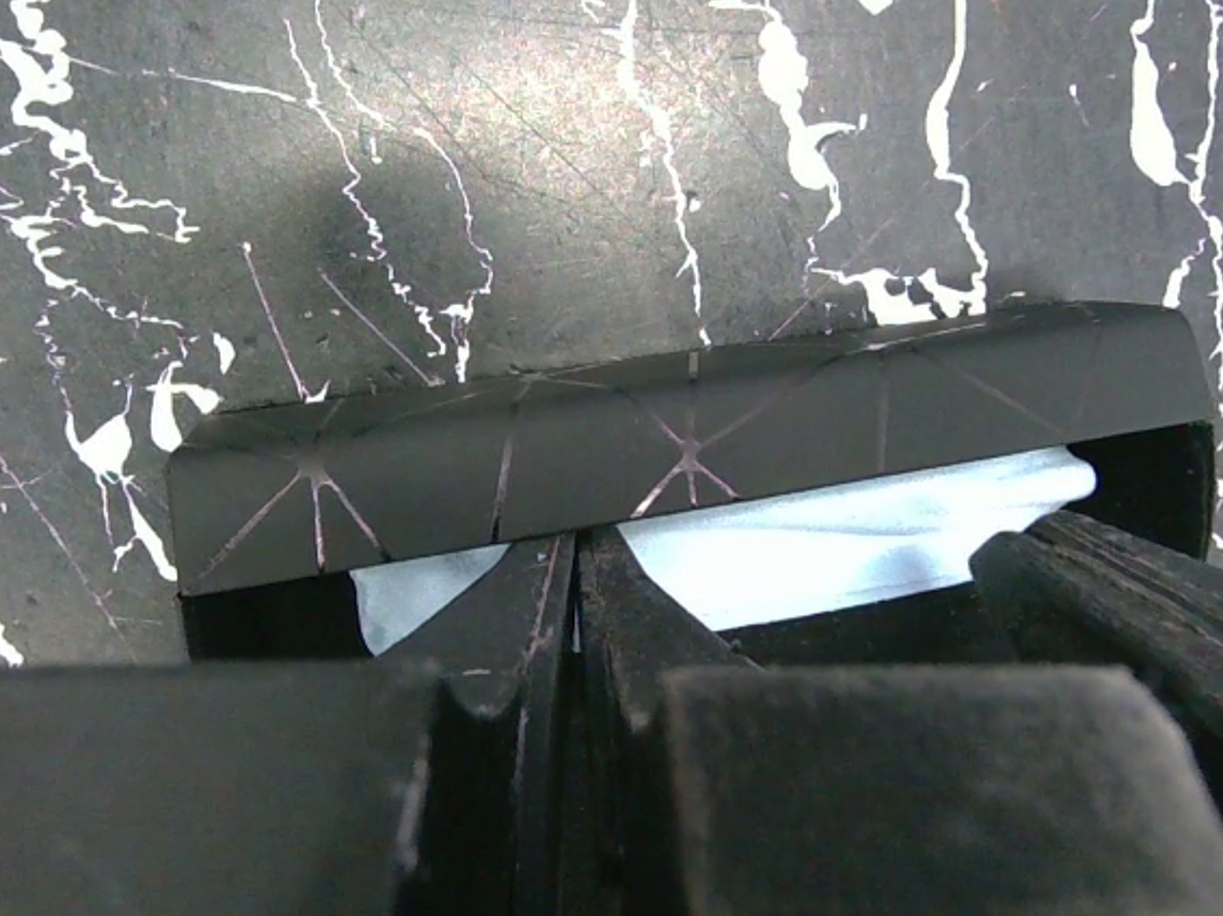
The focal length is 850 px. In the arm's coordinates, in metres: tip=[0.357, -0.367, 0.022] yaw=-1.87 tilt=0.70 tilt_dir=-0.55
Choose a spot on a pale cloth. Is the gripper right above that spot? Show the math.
Pale cloth: pixel (861, 536)
Where the gripper would land: (571, 513)
Offset right in the picture ~ 0.051 m
Offset up in the picture ~ -0.004 m
Picture right, in the arm's axes = (cos(yaw), sin(yaw)) = (cos(-1.87), sin(-1.87)) = (-0.295, -0.956)
Picture up, in the arm's axes = (-sin(yaw), cos(yaw)) = (0.956, -0.295)
Move = offset right * picture right + offset up * picture up = 0.051 * (-0.295, -0.956) + (-0.004) * (0.956, -0.295) = (-0.019, -0.048) m
Goal = tip + move = (0.357, -0.367) + (-0.019, -0.048) = (0.338, -0.415) m
Distance to move = sqrt((-0.019)**2 + (-0.048)**2) = 0.052 m
Lined up (within 0.02 m)? 0.052 >= 0.02, so no
